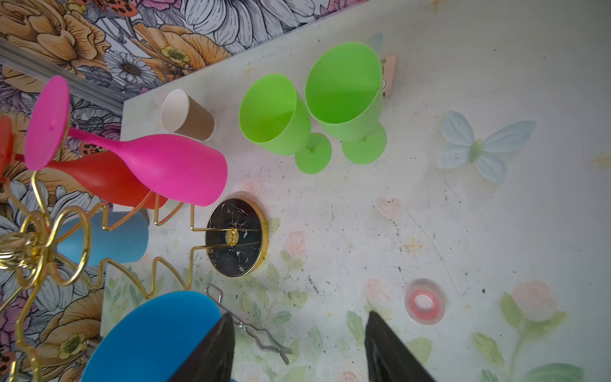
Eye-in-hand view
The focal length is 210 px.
Q1. distance from camera to the paper cup at (188, 115), in centimeters? No need to be exact. Return JSON.
A1. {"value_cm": 44}

Q2. How far is the surface at (350, 295) from where the picture was taken, in centimeters? No need to be exact. Return JSON.
A2. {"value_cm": 36}

Q3. The surface at (354, 73) — depth, in centimeters? No need to be exact. Return JSON.
A3. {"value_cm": 26}

Q4. Camera distance of the surface at (56, 152), in centimeters? No need to be exact. Return JSON.
A4. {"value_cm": 16}

Q5. State how much farther from the camera the surface at (98, 128) is than the surface at (424, 248). [centimeters] No need to be exact. Return JSON.
A5. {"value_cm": 39}

Q6. Which one is less deep in the scene, the surface at (87, 165) or the surface at (116, 345)? Return JSON.
A6. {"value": "surface at (116, 345)"}

Q7. Straight-line distance, the paper cup at (188, 115) to the surface at (116, 345), in centimeters? No need to be exact. Return JSON.
A7. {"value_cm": 40}

